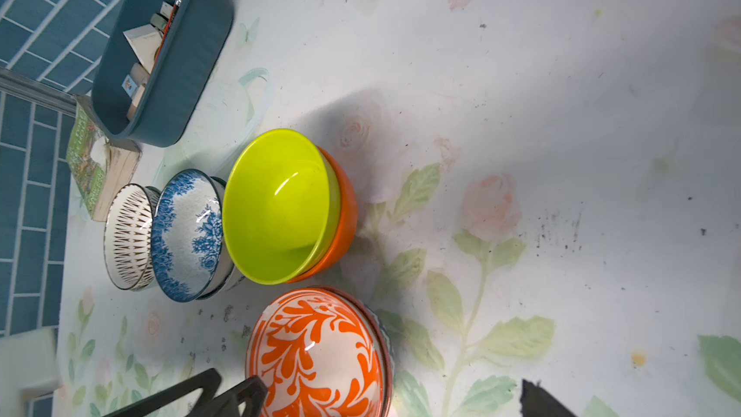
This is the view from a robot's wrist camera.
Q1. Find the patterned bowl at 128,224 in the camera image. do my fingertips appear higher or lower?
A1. The fingertips are lower in the camera image.

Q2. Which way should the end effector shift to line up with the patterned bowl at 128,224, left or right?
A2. Left, that's it.

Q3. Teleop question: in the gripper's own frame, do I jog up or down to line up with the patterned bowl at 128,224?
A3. In the gripper's own frame, pointing straight at the patterned bowl at 128,224 requires the gripper to move down.

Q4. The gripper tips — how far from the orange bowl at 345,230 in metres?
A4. 0.149 meters.

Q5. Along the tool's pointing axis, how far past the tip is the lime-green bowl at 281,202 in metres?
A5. I'd say 0.192 meters.

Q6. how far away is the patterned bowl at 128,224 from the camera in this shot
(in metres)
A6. The camera is 0.375 meters from the patterned bowl at 128,224.

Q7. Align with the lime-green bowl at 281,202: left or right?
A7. My answer: left.

